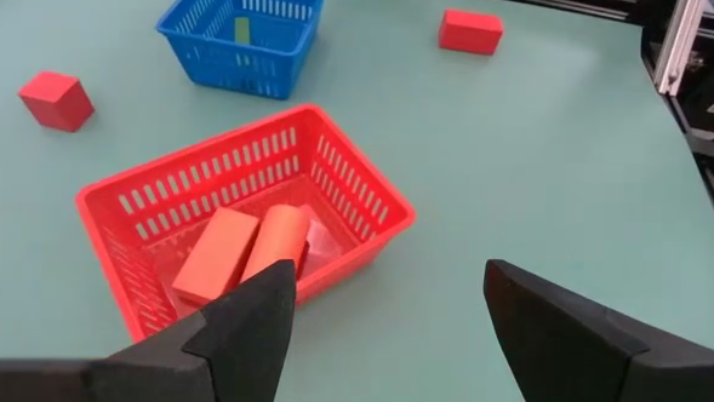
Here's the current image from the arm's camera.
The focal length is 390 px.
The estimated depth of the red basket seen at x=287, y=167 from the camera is 0.288m.
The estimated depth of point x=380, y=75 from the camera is 0.382m.
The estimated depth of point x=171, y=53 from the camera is 0.366m.
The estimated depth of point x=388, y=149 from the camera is 0.328m.
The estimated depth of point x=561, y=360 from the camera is 0.072m.
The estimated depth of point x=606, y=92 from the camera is 0.409m.
